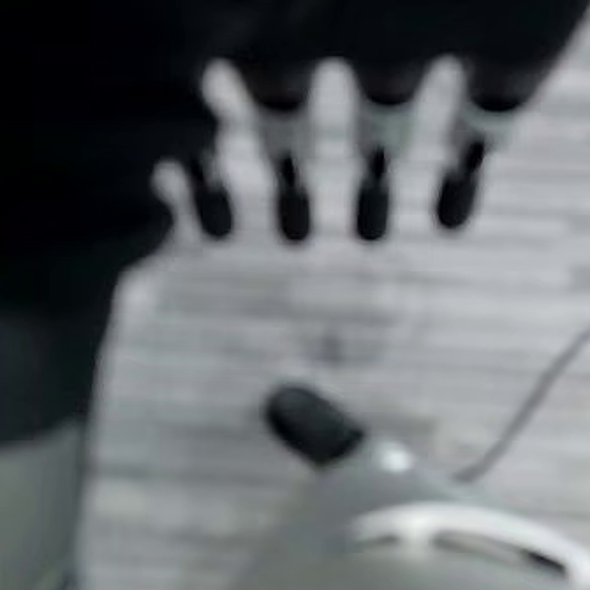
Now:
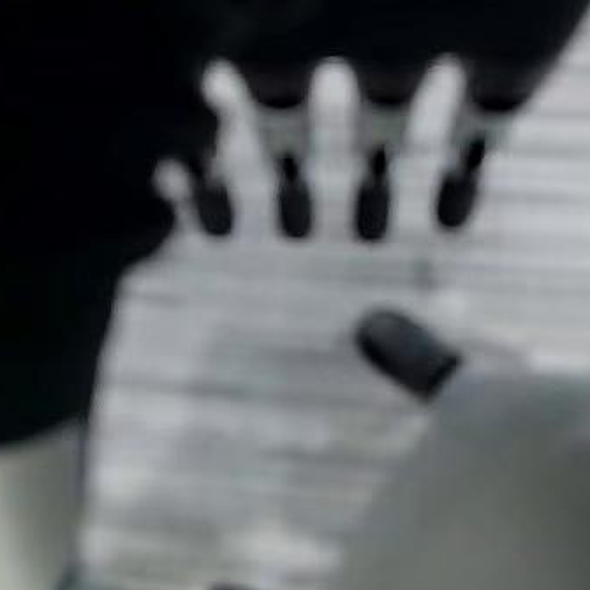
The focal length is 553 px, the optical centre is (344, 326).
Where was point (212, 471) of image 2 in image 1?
[108, 559]
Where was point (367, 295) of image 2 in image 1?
[277, 370]
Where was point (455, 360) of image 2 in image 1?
[359, 434]
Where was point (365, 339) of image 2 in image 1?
[274, 415]
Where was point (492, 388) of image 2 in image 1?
[358, 464]
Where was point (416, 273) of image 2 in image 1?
[325, 350]
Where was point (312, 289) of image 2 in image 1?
[223, 365]
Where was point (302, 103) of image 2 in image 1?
on the gripper
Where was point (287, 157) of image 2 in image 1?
on the gripper
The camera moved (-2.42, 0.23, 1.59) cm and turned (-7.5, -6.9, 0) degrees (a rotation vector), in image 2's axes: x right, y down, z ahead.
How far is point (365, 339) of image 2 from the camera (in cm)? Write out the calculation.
Match in image 1: (274, 415)
Lens distortion: small
Without the rotation = (274, 415) rotated by (7.5, 6.9, 0) degrees = (342, 341)
Shift in x = 342 - 365 = -23 px
Pixels from centre = 342 - 344 = -2 px
Depth = (focal length * move right - pixels from centre * move ahead) / shift = (553 * (-2.42) - (-2) * 1.59) / (-23) = (-1338.26 - (-3.18)) / (-23) = -1335.08 / (-23) = 58.0 cm
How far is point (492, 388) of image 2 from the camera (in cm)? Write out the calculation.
Match in image 1: (358, 464)
Lens distortion: small
Without the rotation = (358, 464) rotated by (7.5, 6.9, 0) degrees = (424, 390)
Shift in x = 424 - 492 = -68 px
Pixels from centre = 424 - 344 = 80 px
Depth = (focal length * move right - pixels from centre * move ahead) / shift = (553 * (-2.42) - 80 * 1.59) / (-68) = (-1338.26 - 127.2) / (-68) = -1465.46 / (-68) = 21.6 cm
